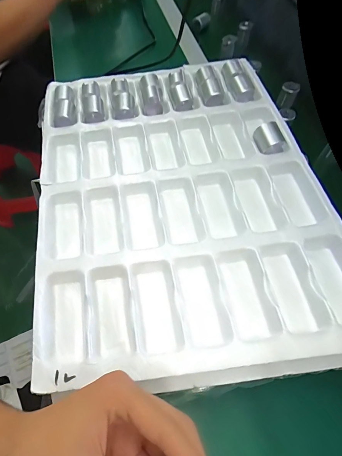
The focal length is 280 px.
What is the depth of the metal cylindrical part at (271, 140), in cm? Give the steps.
Edges: (262, 123), (276, 153)
Real span ≈ 4.2 cm
Span in pixels = √((276 − 262)² + (153 − 123)²) = 33 px
Depth = focal length × real span / span in pixels = 280 × 4.2 / 33 = 35.6 cm
